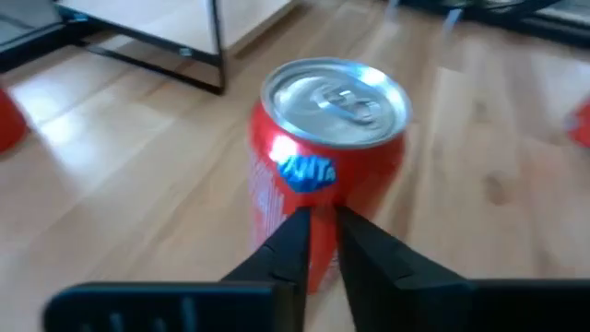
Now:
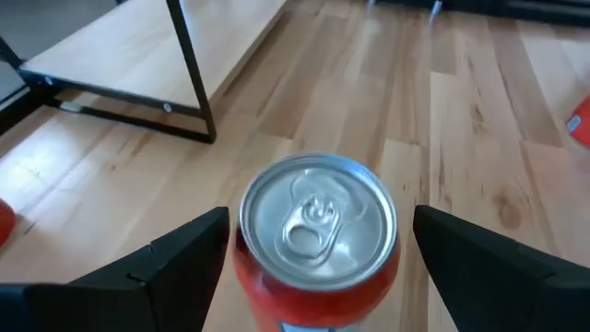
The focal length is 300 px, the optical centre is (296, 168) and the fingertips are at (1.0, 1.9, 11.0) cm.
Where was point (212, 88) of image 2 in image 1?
[231, 39]
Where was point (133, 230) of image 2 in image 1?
[133, 157]
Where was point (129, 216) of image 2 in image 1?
[133, 143]
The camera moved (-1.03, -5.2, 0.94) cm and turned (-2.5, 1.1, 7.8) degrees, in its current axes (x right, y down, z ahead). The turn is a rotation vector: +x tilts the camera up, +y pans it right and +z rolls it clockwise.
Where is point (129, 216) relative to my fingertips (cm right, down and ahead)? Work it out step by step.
Same point in image 1: (133, 143)
Lens distortion: small
Corrected for the turn = (133, 143) rotated by (2.5, -1.1, -7.8) degrees = (122, 153)
Disparity in y = 153 - 216 = -63 px
Pixels from centre = 153 - 168 = -15 px
Depth = (focal length * move down - pixels from centre * move ahead) / disparity = (300 * (-5.2) - (-15) * 0.94) / (-63) = (-1560 - (-14.1)) / (-63) = -1545.9 / (-63) = 24.5 cm
Right of the camera ≈ -13.8 cm
Down from the camera ≈ 3.9 cm
From the fingertips = (right, down, depth) - fingertips = (-13.8, 3.9, 24.5) - (1.0, 1.9, 11.0) = (-14.8, 2.0, 13.5) cm
If I closed now, would that point be between the fingertips? no
